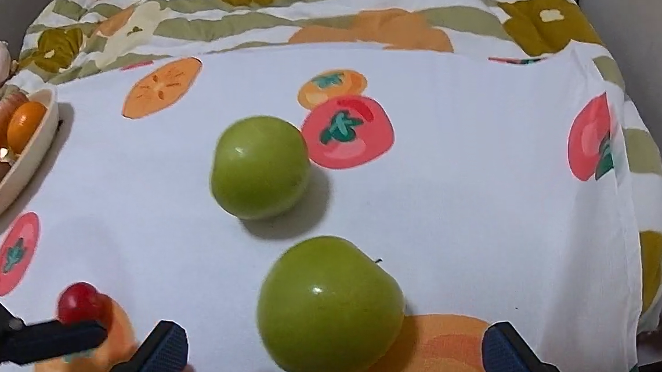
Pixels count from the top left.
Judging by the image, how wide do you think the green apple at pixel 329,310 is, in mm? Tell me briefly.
51 millimeters, roughly.
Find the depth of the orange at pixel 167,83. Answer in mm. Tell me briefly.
The depth is 287 millimeters.
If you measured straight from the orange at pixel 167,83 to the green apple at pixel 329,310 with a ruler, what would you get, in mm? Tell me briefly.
Just about 279 millimeters.
